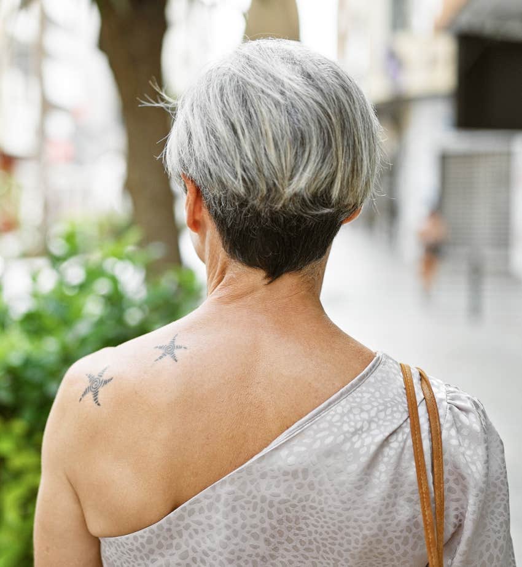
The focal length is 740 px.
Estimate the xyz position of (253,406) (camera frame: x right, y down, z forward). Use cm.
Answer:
(-1, 21, 125)

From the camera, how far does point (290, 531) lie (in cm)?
127

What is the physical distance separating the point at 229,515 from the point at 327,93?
0.72 metres

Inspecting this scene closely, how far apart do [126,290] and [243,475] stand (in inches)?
91.6

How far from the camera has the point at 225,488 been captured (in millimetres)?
1242

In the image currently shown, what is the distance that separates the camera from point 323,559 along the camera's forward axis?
1296 mm

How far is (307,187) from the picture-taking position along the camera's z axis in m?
1.19

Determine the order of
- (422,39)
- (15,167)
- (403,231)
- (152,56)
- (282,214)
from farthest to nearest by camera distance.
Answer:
(15,167)
(403,231)
(422,39)
(152,56)
(282,214)

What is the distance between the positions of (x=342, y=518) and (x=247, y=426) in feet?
0.74

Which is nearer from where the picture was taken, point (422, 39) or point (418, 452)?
point (418, 452)

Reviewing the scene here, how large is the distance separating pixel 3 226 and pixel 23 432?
794 inches

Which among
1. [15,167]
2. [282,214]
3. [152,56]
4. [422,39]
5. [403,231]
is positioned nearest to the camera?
[282,214]

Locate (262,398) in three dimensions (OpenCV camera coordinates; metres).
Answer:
(0.00, 0.20, 1.26)

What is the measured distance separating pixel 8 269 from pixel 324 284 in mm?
11993

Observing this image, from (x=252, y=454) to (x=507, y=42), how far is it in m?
9.01

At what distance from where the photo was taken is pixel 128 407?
1.25 m

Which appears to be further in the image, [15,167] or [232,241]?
[15,167]

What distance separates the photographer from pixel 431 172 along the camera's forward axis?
70.5 ft

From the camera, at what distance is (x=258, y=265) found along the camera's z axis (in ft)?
4.25

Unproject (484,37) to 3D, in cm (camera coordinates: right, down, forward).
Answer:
(283, -312, 942)

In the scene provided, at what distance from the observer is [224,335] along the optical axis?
130cm

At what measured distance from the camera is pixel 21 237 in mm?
14953

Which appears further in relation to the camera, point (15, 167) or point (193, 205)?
point (15, 167)
